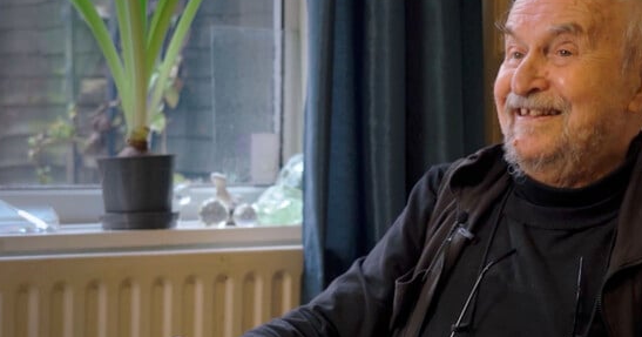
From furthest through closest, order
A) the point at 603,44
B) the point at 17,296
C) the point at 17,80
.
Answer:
the point at 17,80
the point at 17,296
the point at 603,44

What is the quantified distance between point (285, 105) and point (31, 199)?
0.75 meters

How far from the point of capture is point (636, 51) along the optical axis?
1845 mm

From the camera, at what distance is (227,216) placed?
2787 mm

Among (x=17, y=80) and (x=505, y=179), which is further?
(x=17, y=80)

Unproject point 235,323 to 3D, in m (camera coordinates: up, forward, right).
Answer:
(-0.34, 2.59, -0.19)

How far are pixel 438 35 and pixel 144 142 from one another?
2.42 feet

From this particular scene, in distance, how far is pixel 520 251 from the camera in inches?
71.4

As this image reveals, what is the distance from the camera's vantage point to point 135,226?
253 centimetres

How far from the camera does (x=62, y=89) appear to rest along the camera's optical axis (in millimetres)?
2784

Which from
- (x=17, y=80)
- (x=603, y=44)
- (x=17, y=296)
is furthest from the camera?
(x=17, y=80)

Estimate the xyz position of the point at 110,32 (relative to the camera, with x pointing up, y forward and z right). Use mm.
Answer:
(323, 2828, -499)

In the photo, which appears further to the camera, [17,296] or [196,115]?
[196,115]

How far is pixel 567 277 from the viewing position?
1.73 meters

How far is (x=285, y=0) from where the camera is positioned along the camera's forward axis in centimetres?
312

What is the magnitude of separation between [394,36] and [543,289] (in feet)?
3.60

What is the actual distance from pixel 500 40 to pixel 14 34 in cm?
121

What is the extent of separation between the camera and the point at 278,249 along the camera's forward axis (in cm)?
266

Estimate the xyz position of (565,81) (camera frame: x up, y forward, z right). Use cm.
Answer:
(13, 182, 38)

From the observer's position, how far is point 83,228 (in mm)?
2704

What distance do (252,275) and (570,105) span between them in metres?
1.02

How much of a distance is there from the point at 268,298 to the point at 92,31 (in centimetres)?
73

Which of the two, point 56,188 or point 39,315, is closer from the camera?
point 39,315
